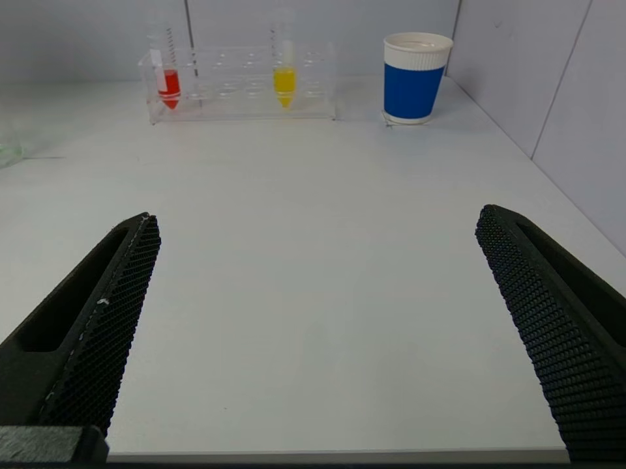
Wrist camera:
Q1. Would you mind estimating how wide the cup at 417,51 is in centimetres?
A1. 6.4

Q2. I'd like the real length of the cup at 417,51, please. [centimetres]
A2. 10.9

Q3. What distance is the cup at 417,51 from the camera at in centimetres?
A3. 45.9

